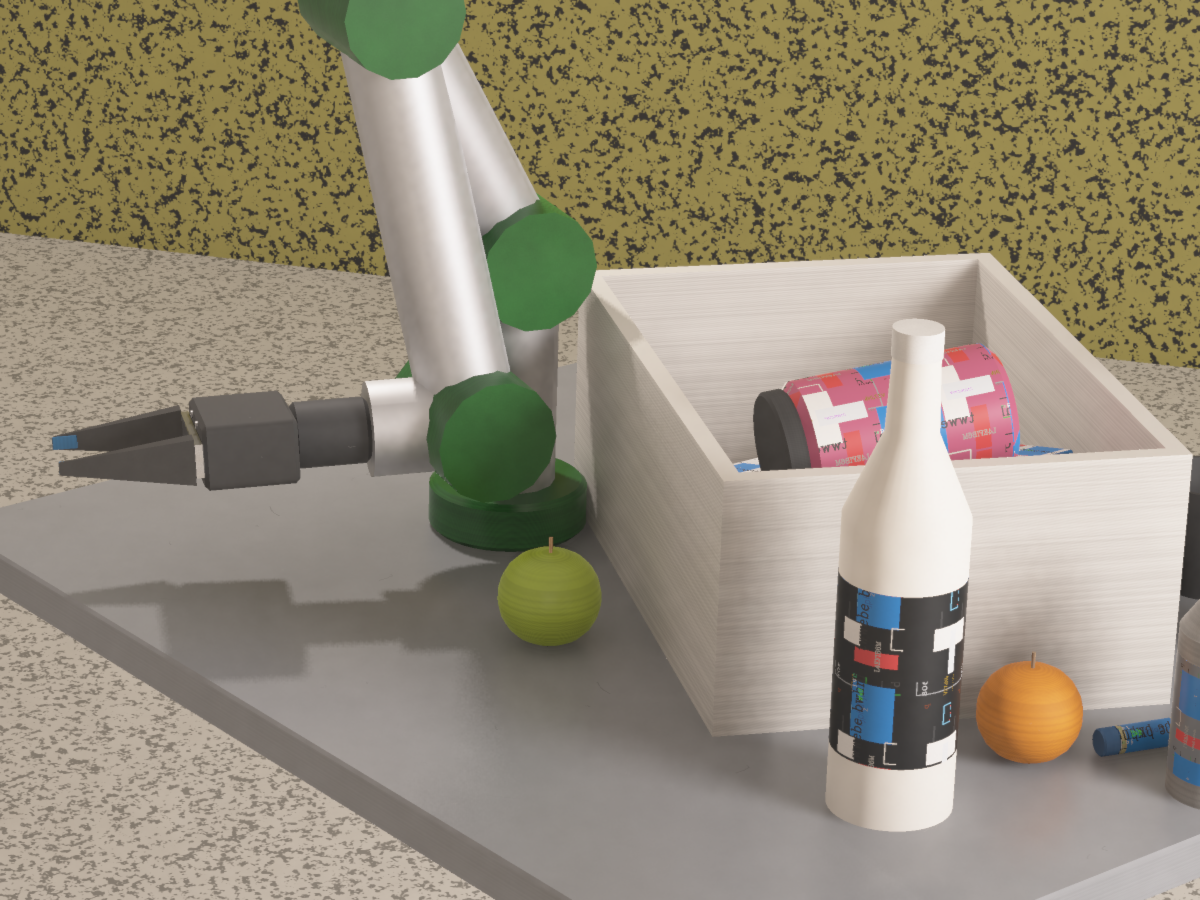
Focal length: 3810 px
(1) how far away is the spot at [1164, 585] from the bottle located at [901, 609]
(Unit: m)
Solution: 0.27m
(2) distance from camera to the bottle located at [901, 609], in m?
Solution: 2.19m
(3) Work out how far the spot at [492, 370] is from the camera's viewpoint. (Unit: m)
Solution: 2.52m
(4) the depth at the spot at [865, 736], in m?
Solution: 2.22m
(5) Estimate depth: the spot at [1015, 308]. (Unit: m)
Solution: 2.63m
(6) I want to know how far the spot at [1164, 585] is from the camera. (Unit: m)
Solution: 2.39m
